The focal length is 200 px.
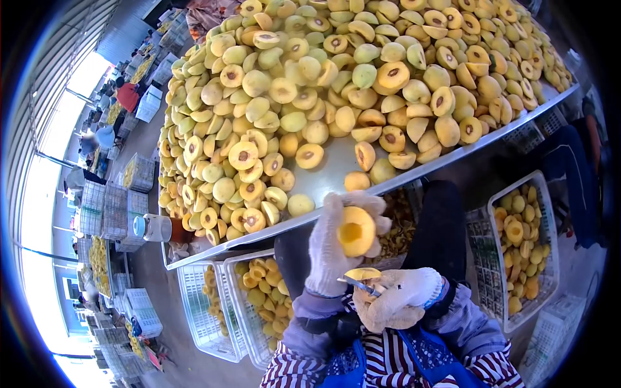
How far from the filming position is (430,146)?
37.7 centimetres

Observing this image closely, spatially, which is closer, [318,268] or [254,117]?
[318,268]

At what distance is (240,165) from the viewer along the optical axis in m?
0.470

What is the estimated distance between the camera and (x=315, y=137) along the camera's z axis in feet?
1.655

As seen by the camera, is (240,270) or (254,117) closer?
(254,117)

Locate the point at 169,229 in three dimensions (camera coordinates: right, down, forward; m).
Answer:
(-0.502, 0.136, 0.574)

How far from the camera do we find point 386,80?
374 mm

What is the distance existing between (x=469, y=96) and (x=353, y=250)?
0.429 m

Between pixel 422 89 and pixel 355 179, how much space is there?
266mm

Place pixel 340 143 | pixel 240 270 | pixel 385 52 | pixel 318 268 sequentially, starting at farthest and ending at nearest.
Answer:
pixel 240 270, pixel 340 143, pixel 385 52, pixel 318 268

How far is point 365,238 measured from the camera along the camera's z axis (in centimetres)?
24.4

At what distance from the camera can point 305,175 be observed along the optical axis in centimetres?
55.9

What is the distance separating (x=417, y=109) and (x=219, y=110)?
0.500 metres

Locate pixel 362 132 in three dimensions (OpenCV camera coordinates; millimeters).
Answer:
(124, -137, 447)

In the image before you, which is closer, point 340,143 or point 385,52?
point 385,52

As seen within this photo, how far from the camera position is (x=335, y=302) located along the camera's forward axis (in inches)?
10.22

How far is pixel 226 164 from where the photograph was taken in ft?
1.743

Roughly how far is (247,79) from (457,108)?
0.507 meters

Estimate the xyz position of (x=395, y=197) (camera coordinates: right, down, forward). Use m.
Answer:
(0.347, 0.027, 0.754)

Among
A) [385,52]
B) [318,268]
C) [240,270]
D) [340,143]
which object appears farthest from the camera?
[240,270]

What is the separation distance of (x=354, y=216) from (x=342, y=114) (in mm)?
298

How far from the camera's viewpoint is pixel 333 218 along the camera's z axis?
24.3cm

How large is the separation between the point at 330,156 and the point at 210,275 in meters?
0.946
